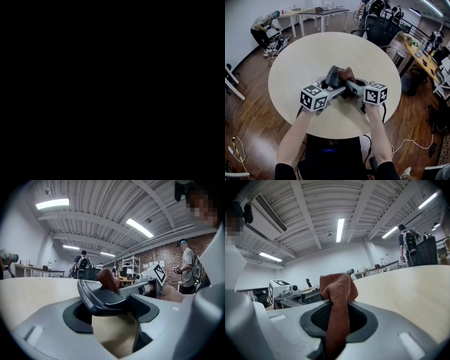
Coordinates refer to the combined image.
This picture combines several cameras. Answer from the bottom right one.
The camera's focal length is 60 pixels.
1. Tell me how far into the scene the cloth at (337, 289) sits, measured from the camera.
Roughly 9.2 cm.
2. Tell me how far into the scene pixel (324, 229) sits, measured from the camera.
Roughly 229.0 cm.
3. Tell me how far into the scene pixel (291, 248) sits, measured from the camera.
Roughly 270.5 cm.
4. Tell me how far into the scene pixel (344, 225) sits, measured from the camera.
Roughly 232.2 cm.
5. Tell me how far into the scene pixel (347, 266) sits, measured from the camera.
Roughly 337.4 cm.
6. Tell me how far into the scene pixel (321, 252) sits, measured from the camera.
Roughly 341.6 cm.
